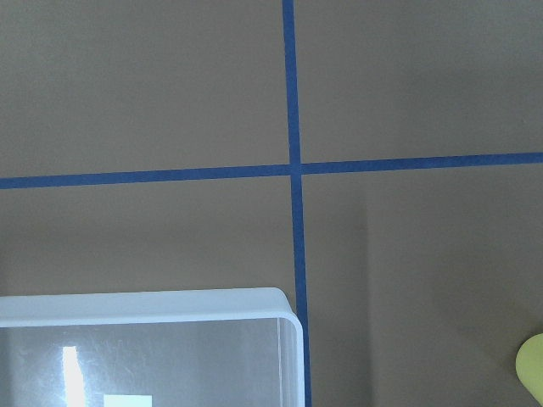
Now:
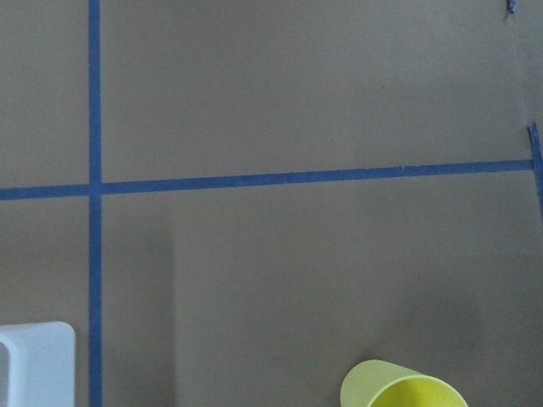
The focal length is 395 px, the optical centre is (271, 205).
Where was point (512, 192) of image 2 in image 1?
out of view
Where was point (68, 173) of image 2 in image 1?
[272, 155]
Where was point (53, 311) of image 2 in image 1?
[264, 277]
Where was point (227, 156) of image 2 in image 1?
[417, 138]
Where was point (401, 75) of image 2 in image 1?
out of view
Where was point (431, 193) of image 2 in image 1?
out of view
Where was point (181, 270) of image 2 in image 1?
[374, 244]
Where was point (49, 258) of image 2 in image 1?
[260, 231]
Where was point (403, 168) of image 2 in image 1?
out of view
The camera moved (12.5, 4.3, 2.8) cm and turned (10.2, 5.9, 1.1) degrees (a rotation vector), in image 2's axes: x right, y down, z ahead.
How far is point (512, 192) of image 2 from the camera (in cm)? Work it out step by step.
Same point in image 1: out of view, so can't triangulate
Depth ≈ 35.0 cm
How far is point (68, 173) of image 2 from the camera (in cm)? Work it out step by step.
Same point in image 1: (272, 155)
Lens distortion: small
With the camera's turn undone = (272, 155) rotated by (-10.2, -5.9, -1.1) degrees = (231, 226)
Parallax in x = 231 - 68 = 163 px
Pixels from centre = 231 - 271 = -40 px
Depth = (focal length * move right - pixels from centre * move ahead) / parallax = (395 * 12.5 - (-40) * 2.8) / 163 = (4937.5 - (-112)) / 163 = 5049.5 / 163 = 31.0 cm
